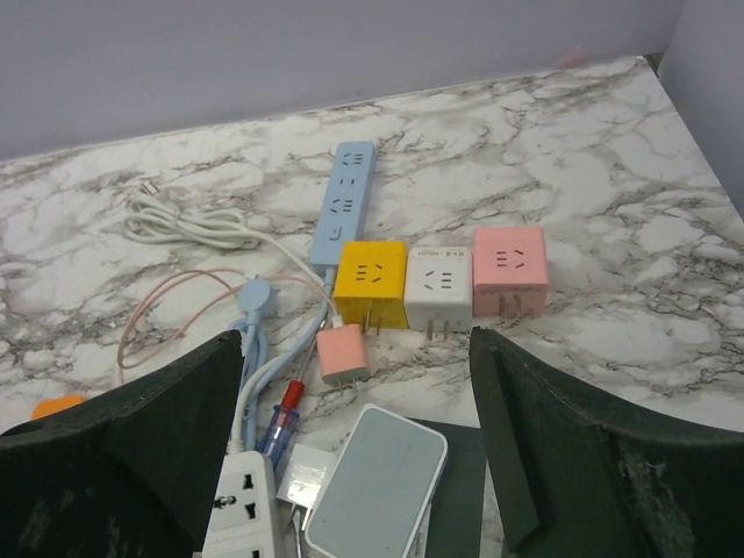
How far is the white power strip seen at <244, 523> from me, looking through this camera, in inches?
Approximately 12.4 in
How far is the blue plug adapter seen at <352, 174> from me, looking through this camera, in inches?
Approximately 19.9 in
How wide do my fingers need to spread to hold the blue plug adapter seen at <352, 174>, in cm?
Approximately 4.7 cm
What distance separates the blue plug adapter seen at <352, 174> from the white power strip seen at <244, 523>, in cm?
Approximately 35.1 cm
